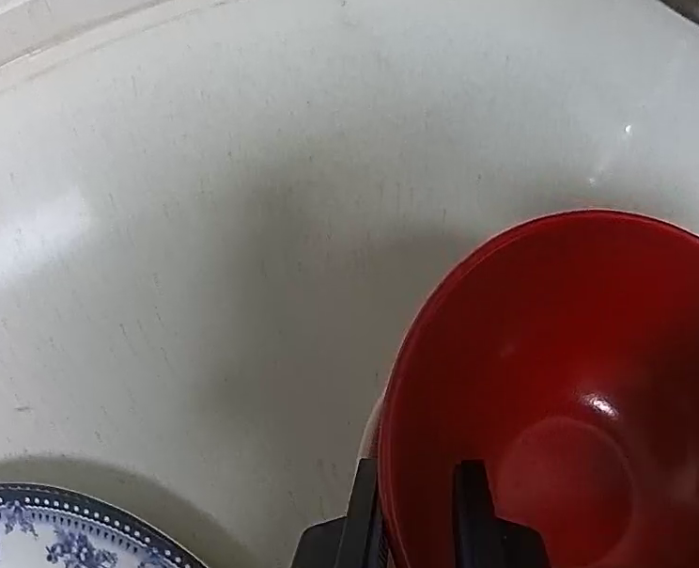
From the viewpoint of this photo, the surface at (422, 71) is 34 centimetres away.
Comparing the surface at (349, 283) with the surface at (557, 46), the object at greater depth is the surface at (557, 46).
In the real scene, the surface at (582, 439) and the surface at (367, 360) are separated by 11 centimetres, point to point.
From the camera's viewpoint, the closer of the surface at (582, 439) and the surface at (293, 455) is the surface at (582, 439).
